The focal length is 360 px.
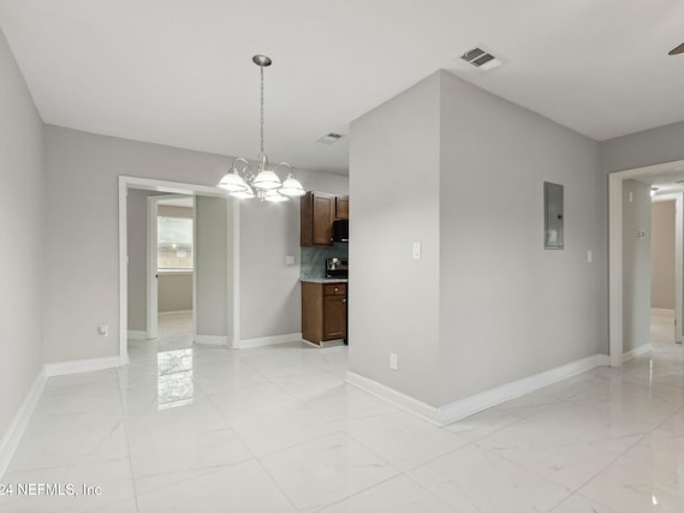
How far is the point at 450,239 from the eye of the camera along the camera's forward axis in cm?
268

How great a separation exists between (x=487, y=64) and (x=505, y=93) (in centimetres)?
54

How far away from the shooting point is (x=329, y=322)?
5.06 m

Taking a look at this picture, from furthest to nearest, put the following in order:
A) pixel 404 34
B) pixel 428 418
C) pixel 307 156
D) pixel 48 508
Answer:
1. pixel 307 156
2. pixel 428 418
3. pixel 404 34
4. pixel 48 508

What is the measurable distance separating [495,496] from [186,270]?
8231mm

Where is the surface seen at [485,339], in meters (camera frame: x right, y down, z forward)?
(1.18, 0.68, 2.90)

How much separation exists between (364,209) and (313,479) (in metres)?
2.23

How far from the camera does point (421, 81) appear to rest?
9.18 ft

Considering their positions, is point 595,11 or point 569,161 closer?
point 595,11

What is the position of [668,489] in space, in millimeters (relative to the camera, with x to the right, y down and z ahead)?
(1720, 1227, 1826)

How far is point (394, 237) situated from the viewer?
304 cm

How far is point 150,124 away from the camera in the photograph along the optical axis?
3.84 m

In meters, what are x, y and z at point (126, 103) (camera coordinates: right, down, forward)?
(-1.97, -1.40, 3.36)

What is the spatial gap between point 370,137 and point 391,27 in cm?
118

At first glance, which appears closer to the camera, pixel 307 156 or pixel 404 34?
pixel 404 34

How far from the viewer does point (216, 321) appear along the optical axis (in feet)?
17.9

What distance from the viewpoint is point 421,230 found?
2768mm

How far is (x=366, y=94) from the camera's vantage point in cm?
305

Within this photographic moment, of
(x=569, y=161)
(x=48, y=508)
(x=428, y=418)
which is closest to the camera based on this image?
(x=48, y=508)

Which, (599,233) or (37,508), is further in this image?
(599,233)

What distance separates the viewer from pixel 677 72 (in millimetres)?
2650

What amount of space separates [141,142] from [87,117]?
0.73m

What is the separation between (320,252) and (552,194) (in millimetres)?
3424
